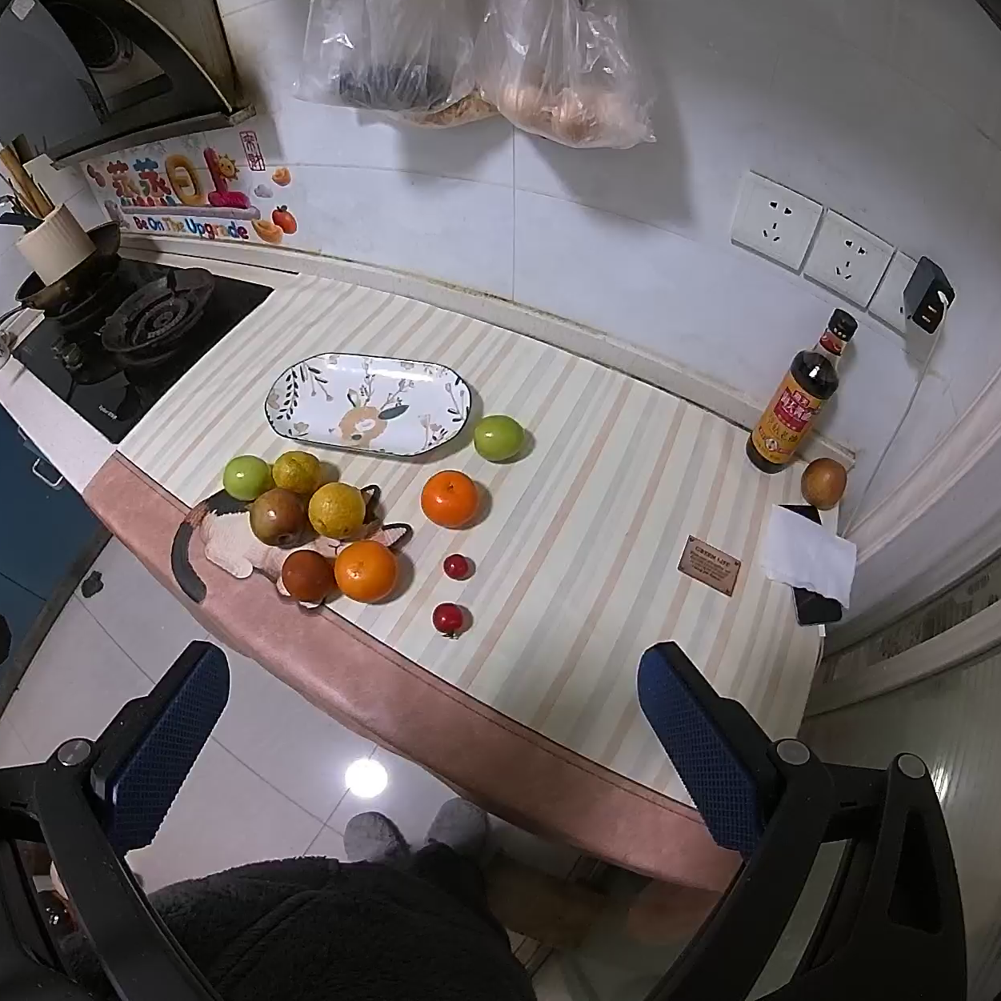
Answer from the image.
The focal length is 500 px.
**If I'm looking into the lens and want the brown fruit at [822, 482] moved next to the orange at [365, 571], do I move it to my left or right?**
right

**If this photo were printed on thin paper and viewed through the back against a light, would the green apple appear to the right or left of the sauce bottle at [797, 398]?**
right

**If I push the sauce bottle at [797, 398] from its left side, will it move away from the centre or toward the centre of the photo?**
away from the centre

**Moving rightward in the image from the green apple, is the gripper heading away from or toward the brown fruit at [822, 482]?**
toward

